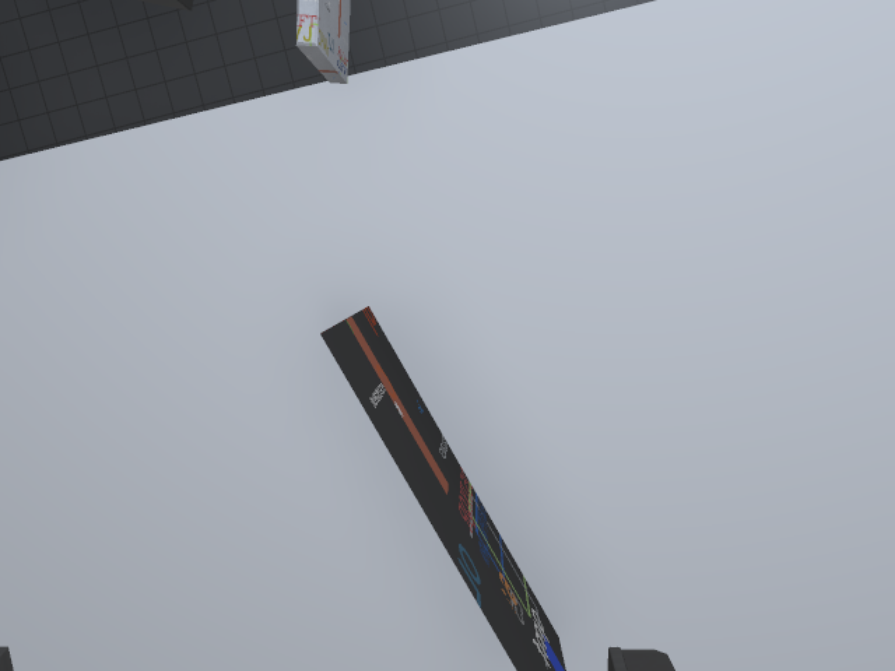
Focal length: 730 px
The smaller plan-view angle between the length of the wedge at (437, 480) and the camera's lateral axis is 61 deg.
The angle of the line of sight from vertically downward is 8 deg.
